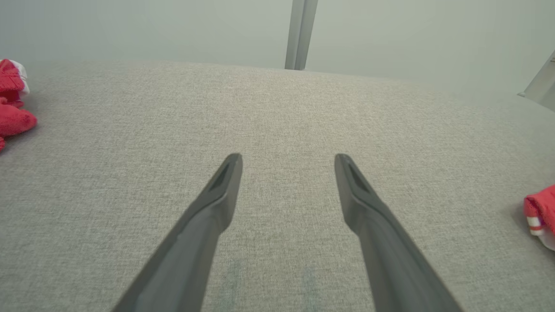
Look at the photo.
1. depth check: pixel (253, 87) beyond pixel (363, 192)?
(A) Yes
(B) No
(A) Yes
2. How far is pixel (508, 21) from me, looking through this camera?
(A) 27.6 in
(B) 14.7 in
(C) 51.9 in
(D) 7.8 in
(A) 27.6 in
3. Please report the distance between the lens and pixel (454, 161).
(A) 21.2 in
(B) 4.5 in
(C) 45.8 in
(D) 9.8 in
(D) 9.8 in
4. If you measured from the camera, how much farther would pixel (319, 138) be than pixel (135, 153)?
(A) 9.1 in
(B) 1.6 in
(C) 5.1 in
(D) 2.9 in
(B) 1.6 in
